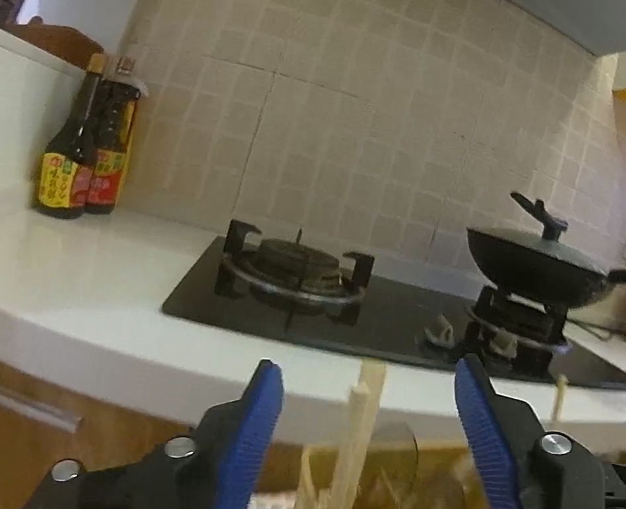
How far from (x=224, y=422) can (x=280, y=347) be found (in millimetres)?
292

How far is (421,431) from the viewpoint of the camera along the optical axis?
0.32 meters

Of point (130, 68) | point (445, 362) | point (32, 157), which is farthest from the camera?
point (130, 68)

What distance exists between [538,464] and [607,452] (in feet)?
1.60

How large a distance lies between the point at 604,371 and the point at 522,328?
0.551 feet

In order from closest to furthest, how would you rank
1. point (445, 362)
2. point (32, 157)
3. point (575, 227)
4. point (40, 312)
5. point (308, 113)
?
1. point (40, 312)
2. point (445, 362)
3. point (32, 157)
4. point (308, 113)
5. point (575, 227)

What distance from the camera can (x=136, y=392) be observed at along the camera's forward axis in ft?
0.94

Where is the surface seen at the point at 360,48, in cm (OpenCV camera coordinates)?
(9.2, -45.2, 81.2)

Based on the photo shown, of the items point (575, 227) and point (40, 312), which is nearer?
point (40, 312)

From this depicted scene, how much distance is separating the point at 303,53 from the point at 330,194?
0.32 meters

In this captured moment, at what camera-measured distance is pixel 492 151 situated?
88.5 cm

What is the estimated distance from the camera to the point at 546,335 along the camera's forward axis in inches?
24.44

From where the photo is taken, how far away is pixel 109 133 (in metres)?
0.65

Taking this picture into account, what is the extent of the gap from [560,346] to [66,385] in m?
0.71

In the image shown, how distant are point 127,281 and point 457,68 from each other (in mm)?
820

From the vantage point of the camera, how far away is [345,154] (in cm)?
85.9

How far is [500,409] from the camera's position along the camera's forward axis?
8.3 cm

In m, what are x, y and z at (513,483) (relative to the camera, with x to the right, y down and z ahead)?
(0.037, 0.044, 0.062)

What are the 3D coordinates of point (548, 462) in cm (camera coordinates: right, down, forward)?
(4.5, 4.1, 6.2)

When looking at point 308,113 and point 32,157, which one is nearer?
point 32,157

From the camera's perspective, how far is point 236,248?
60.8 cm

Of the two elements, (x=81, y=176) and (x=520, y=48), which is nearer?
(x=81, y=176)

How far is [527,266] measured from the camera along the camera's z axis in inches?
22.79
